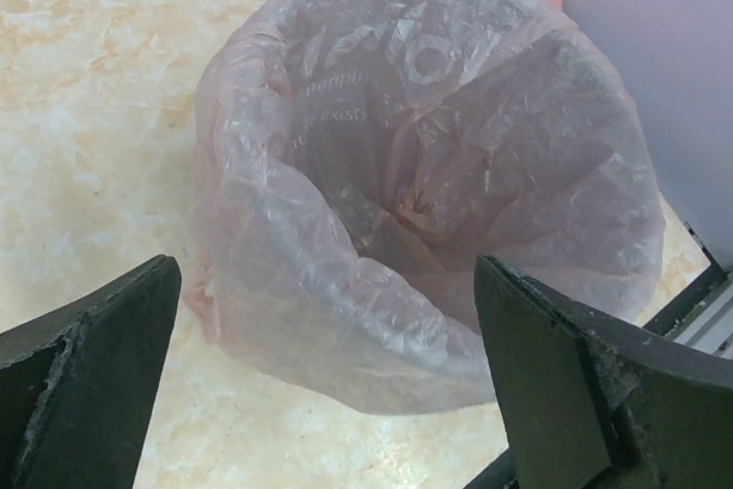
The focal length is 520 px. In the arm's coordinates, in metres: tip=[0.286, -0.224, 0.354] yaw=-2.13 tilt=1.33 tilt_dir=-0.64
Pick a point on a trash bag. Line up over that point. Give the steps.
Trash bag: at (420, 141)
Going straight down, the gripper lands at: (235, 363)
Error right in the picture ~ 0.138 m
Error up in the picture ~ 0.182 m
Picture right, in the arm's axes = (cos(yaw), sin(yaw)) = (cos(-2.13), sin(-2.13)) = (-0.531, -0.848)
Picture up, in the arm's axes = (-sin(yaw), cos(yaw)) = (0.848, -0.531)
Move = error right * picture right + error up * picture up = 0.138 * (-0.531, -0.848) + 0.182 * (0.848, -0.531) = (0.081, -0.214) m
Goal = tip + move = (0.286, -0.224) + (0.081, -0.214) = (0.367, -0.438) m
Length of the move = sqrt(0.081**2 + (-0.214)**2) = 0.229 m
Lined up before the move (within 0.02 m)? 0.229 >= 0.02, so no
